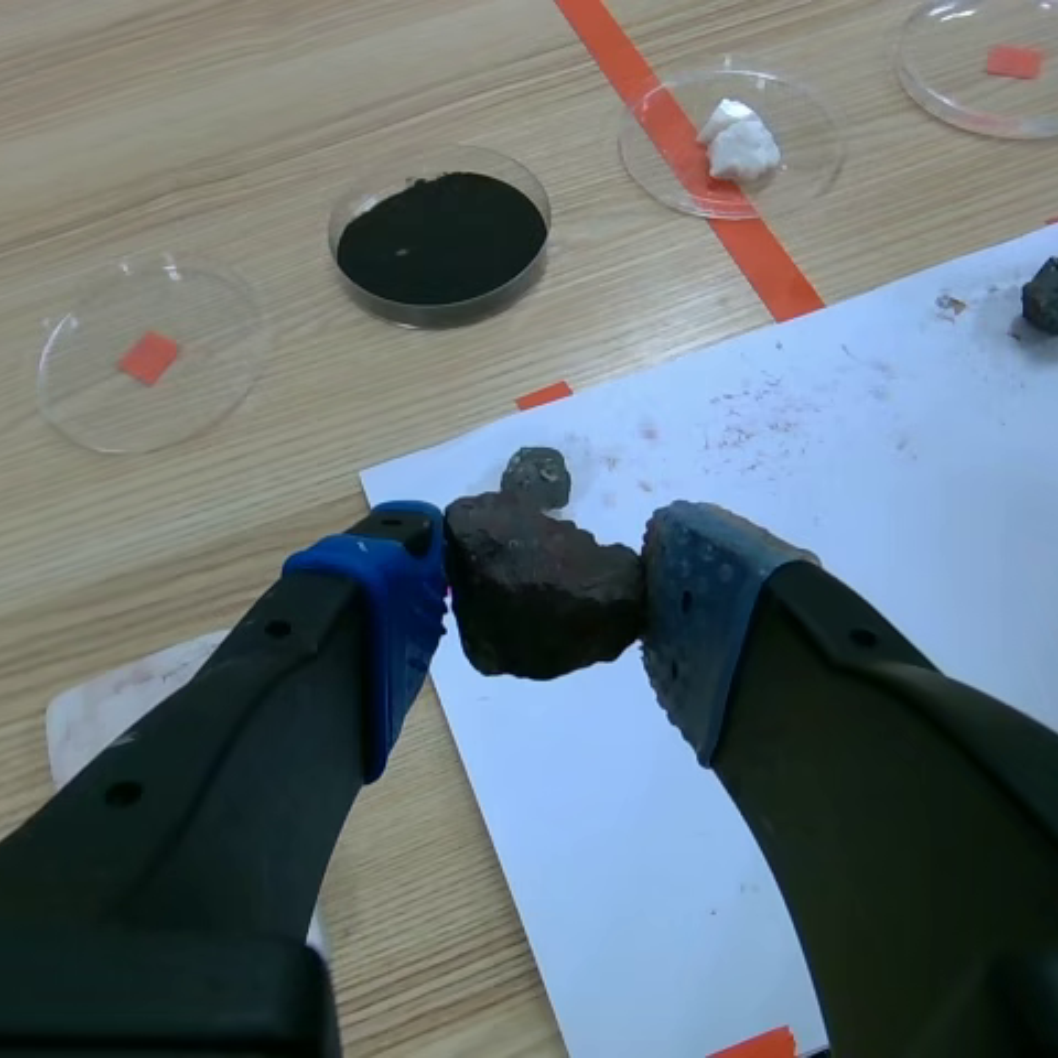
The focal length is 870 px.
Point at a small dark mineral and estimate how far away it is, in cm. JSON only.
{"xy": [536, 470], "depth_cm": 27.9}
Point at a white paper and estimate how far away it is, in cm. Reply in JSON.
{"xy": [898, 574], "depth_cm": 27.0}
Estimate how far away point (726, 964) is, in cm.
22.4
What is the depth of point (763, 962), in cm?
22.4
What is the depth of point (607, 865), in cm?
23.8
